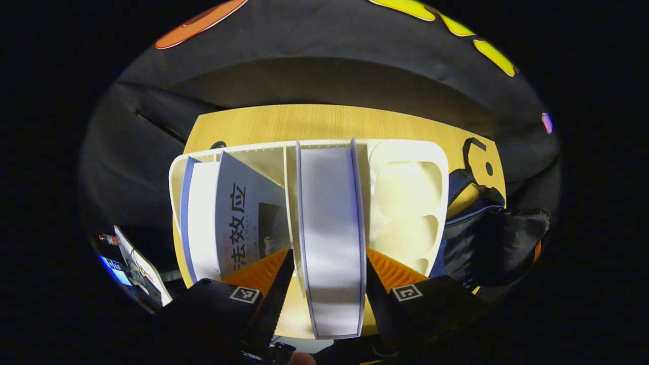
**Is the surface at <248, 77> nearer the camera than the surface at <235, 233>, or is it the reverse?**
The surface at <235, 233>

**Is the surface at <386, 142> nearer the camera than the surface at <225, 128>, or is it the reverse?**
The surface at <386, 142>

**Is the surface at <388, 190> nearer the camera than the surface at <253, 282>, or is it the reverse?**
The surface at <253, 282>

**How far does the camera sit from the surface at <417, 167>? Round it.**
0.14 m

